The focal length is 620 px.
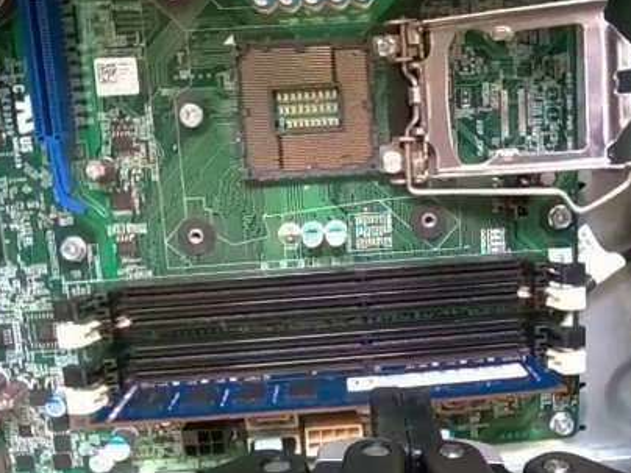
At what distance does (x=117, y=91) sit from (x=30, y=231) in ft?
0.172

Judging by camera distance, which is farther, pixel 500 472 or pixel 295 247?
pixel 295 247

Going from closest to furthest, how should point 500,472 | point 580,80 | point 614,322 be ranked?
point 500,472 < point 580,80 < point 614,322

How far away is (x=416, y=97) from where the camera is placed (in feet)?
0.605

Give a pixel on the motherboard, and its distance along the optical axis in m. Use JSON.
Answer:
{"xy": [199, 200], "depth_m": 0.198}

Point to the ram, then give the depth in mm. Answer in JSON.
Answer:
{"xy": [324, 397], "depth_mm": 177}

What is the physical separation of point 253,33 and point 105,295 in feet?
0.300

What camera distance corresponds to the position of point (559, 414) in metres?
0.207

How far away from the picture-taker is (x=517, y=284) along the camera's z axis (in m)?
0.195

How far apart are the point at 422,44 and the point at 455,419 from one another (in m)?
0.124

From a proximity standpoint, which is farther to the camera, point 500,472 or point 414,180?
point 414,180

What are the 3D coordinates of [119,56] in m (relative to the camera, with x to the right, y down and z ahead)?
(-0.059, -0.055, 0.192)

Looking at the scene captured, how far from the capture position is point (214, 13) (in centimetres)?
18.9

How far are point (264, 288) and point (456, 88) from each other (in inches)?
3.43

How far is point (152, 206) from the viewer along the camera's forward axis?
198 millimetres

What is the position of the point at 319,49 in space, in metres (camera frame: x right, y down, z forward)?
(0.001, -0.057, 0.188)

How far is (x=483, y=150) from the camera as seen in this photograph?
19.4 centimetres

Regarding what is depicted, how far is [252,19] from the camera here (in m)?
0.189

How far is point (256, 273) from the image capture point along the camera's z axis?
19.8 cm
